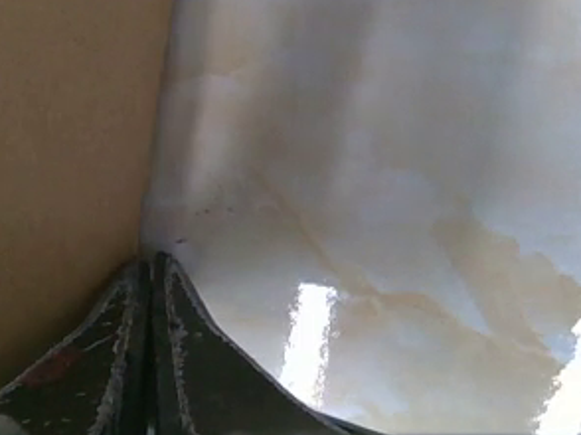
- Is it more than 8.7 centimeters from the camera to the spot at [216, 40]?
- Yes.
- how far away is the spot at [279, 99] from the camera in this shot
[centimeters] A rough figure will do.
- Approximately 12 centimeters.
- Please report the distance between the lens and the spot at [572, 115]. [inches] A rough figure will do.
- Approximately 4 inches.
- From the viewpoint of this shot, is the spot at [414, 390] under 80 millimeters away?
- No.
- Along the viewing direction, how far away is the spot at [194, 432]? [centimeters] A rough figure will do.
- Approximately 7 centimeters.
